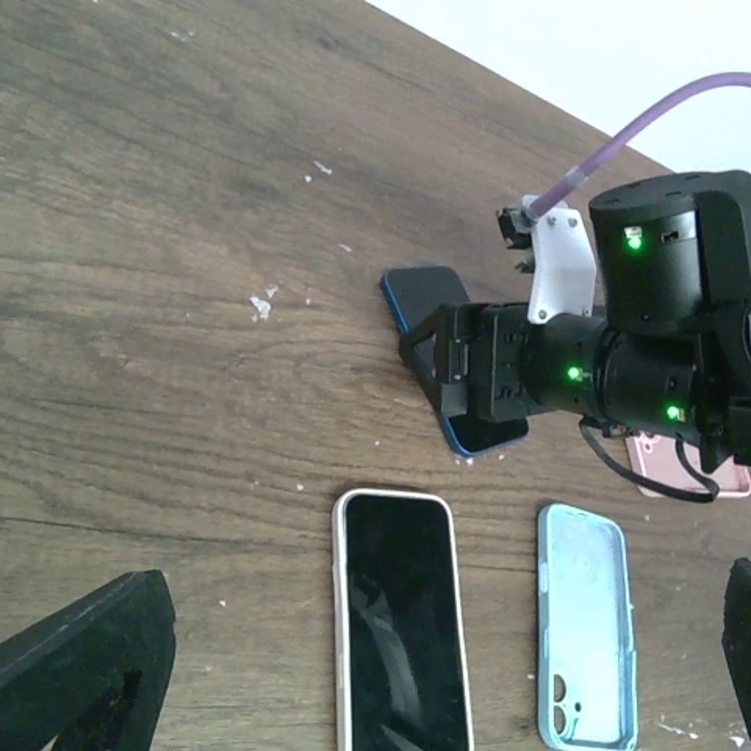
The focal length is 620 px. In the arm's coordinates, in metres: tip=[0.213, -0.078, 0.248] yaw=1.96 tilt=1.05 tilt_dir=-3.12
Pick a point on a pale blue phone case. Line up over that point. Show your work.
Pale blue phone case: pixel (585, 609)
Spot straight below the gripper: (169, 683)
Gap right in the picture ≈ 0.258 m
Gap up in the picture ≈ 0.051 m
Picture right, in the arm's axes = (cos(yaw), sin(yaw)) = (cos(1.96), sin(1.96)) = (-0.379, 0.925)
Picture up, in the arm's axes = (-sin(yaw), cos(yaw)) = (-0.925, -0.379)
Move = gap right × picture right + gap up × picture up = 0.258 × (-0.379, 0.925) + 0.051 × (-0.925, -0.379) = (-0.145, 0.219) m
New position = tip + move = (0.213, -0.078) + (-0.145, 0.219) = (0.068, 0.141) m
Length of the move = √((-0.145)² + 0.219²) = 0.263 m
Lined up before moving (within 0.02 m)? 0.263 ≥ 0.02, so no
